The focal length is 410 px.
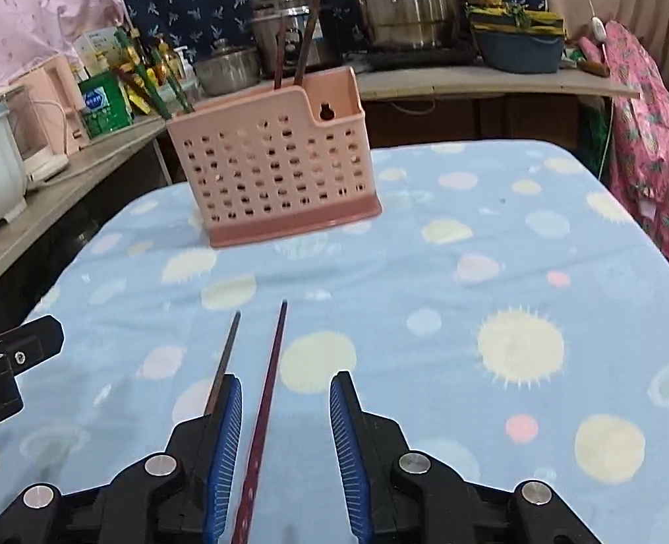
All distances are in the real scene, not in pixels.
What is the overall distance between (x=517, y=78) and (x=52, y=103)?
101.7 cm

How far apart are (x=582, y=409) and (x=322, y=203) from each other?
0.973 ft

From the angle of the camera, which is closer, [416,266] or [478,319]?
[478,319]

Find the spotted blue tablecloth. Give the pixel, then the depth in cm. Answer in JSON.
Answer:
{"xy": [511, 403], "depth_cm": 21.7}

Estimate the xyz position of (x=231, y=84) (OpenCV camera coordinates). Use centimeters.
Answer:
(-26.9, -52.0, 101.6)

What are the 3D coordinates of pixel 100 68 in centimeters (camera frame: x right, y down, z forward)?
(-67.2, -62.0, 95.9)

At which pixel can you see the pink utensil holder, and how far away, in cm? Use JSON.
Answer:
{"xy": [275, 166], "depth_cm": 37.8}

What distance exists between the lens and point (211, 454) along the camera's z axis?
0.262 feet

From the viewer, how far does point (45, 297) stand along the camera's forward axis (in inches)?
16.12

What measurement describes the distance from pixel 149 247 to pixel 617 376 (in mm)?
481

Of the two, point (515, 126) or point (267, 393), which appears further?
point (515, 126)

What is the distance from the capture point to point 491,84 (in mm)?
725

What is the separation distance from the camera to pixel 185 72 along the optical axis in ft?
3.838

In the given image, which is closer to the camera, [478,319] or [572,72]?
[478,319]

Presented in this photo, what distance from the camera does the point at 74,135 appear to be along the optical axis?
0.785 m

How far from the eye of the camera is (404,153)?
541mm

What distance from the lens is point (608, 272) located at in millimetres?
284

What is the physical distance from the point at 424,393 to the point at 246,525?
5.04 inches

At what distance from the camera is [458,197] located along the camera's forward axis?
41.7cm
